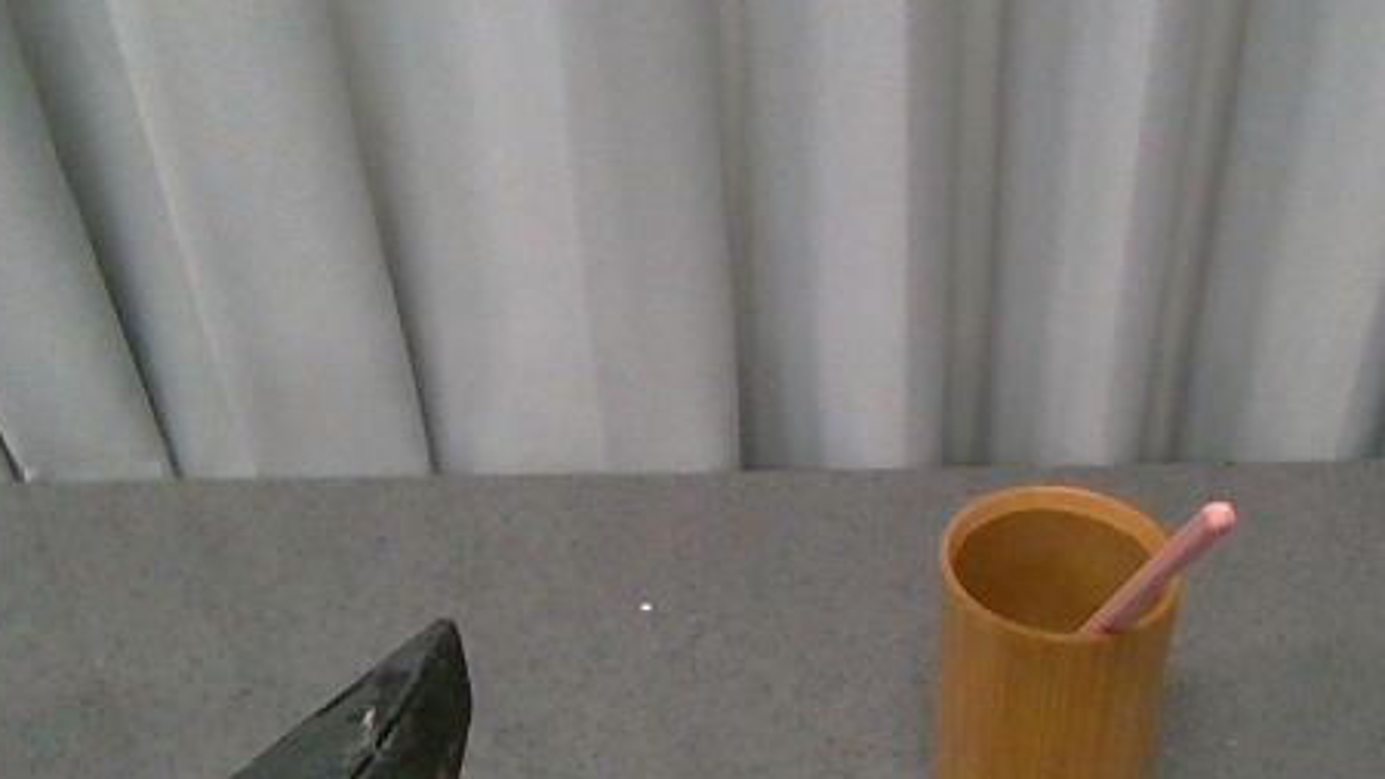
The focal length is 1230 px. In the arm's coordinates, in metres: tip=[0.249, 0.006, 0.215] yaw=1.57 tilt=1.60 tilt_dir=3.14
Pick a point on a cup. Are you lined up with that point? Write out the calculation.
Cup: at (1044, 731)
Going straight down, the gripper lands: below the image
Offset right in the image: about 0.051 m
Offset up in the image: about 0.223 m
Image right, in the arm's axes = (cos(yaw), sin(yaw)) = (cos(1.57), sin(1.57)) = (0.001, 1.000)
Image up, in the arm's axes = (-sin(yaw), cos(yaw)) = (-1.000, 0.001)
Move = offset right * image right + offset up * image up = 0.051 * (0.001, 1.000) + 0.223 * (-1.000, 0.001) = (-0.223, 0.051) m
Goal = tip + move = (0.249, 0.006) + (-0.223, 0.051) = (0.026, 0.057) m
Length of the move = sqrt((-0.223)^2 + 0.051^2) = 0.229 m
Lined up (within 0.02 m)? 0.229 >= 0.02, so no
